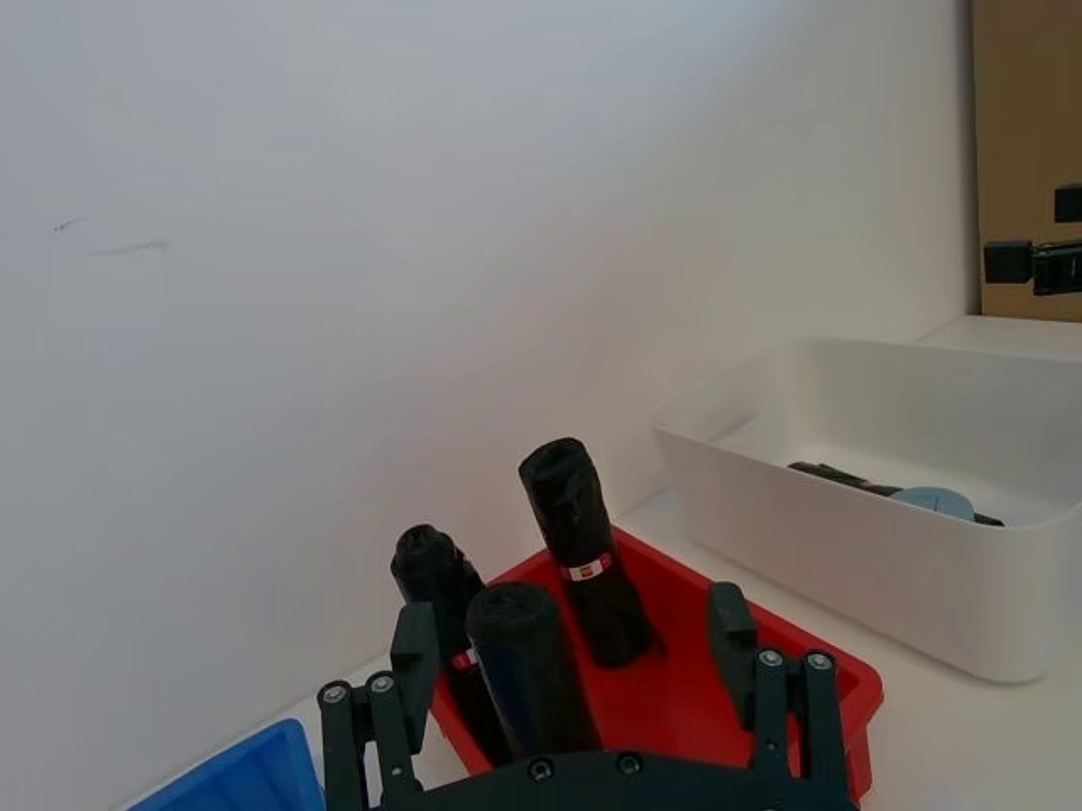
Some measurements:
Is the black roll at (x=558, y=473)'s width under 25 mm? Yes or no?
no
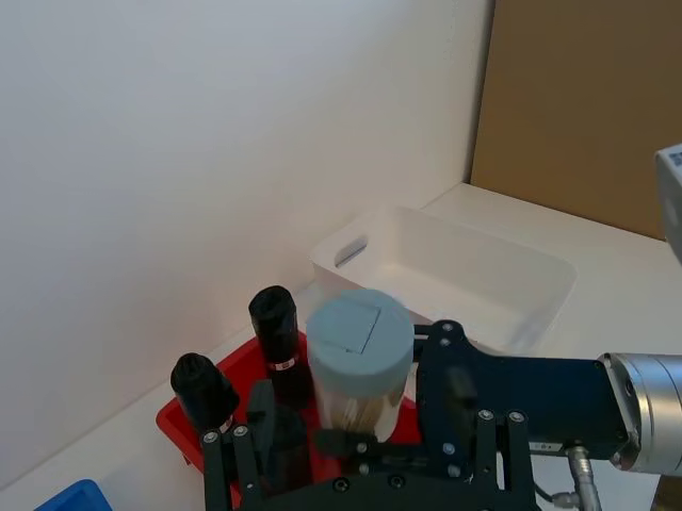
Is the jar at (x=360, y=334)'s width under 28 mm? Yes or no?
no
